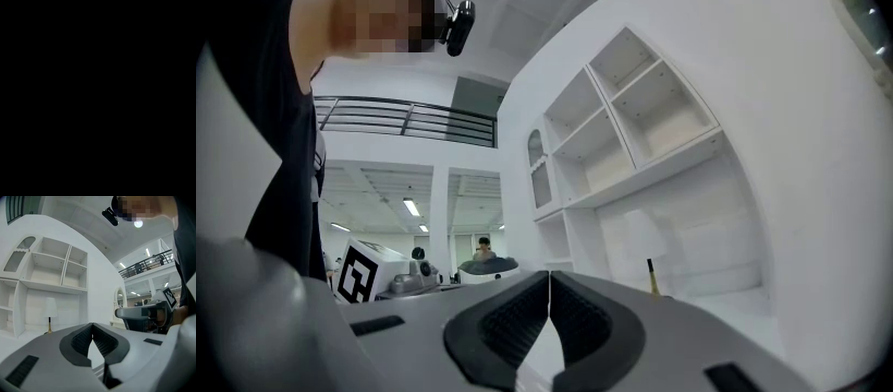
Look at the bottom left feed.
Which is nearest the camera out of the lamp at pixel [50, 310] and the spot at pixel [122, 285]? lamp at pixel [50, 310]
Which is nearest the camera out of the spot at pixel [41, 319] and the spot at pixel [102, 259]? spot at pixel [41, 319]
Which is nearest the camera out of the spot at pixel [107, 247] and the spot at pixel [130, 327]? spot at pixel [130, 327]
Which is nearest the camera out of the spot at pixel [91, 286] and the spot at pixel [56, 291]? spot at pixel [56, 291]
